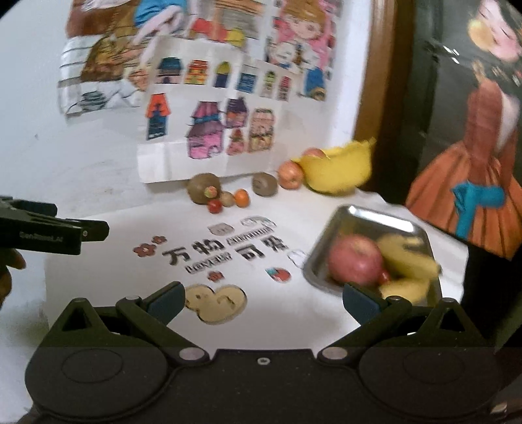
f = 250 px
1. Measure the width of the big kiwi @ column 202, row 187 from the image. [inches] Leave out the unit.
2.5
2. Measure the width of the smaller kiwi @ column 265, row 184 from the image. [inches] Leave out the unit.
2.2
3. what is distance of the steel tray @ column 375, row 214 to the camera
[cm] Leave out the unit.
49.6
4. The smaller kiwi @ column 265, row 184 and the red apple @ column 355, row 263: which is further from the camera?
smaller kiwi
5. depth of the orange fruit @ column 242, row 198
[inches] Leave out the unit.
17.7
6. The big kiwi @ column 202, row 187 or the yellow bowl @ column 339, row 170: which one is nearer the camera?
big kiwi
